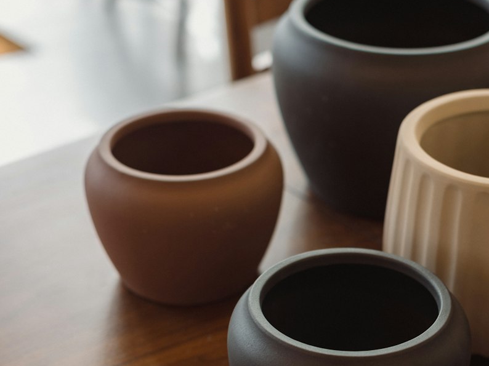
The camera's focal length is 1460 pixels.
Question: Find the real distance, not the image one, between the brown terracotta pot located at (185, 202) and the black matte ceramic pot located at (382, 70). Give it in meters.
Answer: 0.21 m

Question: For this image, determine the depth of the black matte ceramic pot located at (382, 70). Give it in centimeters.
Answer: 123 cm

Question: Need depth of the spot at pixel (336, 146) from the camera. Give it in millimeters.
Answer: 1288 mm

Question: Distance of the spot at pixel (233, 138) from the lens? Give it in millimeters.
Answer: 1274 mm

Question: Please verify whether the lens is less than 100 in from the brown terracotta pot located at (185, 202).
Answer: Yes

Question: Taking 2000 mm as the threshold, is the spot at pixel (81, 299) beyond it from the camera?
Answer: No

